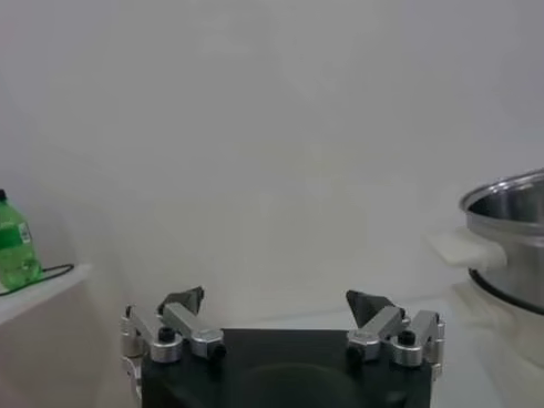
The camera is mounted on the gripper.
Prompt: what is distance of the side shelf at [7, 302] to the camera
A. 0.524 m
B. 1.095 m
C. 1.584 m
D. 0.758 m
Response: A. 0.524 m

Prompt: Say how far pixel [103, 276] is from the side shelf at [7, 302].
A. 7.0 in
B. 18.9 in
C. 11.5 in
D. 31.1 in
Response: C. 11.5 in

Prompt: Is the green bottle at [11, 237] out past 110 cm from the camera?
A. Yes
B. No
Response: B. No

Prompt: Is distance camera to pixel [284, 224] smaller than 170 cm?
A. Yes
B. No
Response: A. Yes

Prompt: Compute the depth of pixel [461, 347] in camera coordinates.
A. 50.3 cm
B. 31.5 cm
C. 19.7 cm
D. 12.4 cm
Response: A. 50.3 cm

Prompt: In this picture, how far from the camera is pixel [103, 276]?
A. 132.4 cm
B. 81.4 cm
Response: B. 81.4 cm

